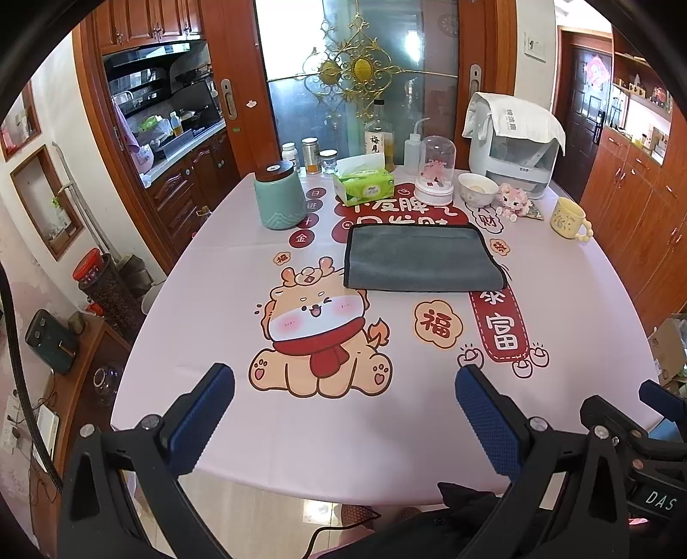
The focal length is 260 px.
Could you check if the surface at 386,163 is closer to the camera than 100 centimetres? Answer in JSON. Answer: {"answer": true}
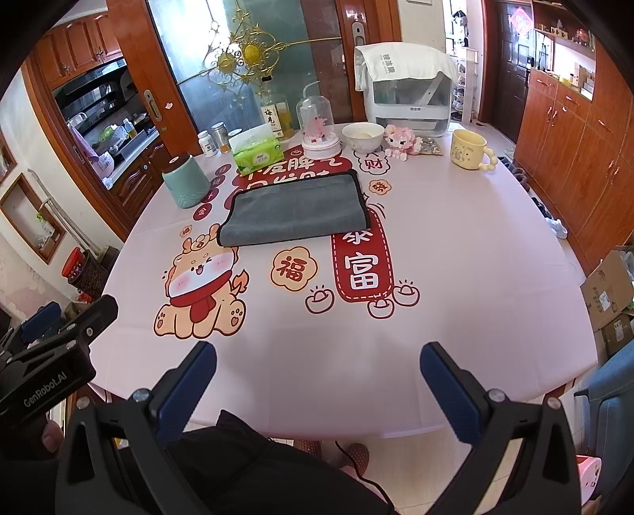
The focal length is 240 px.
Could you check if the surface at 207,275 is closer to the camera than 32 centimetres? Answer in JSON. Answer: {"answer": false}
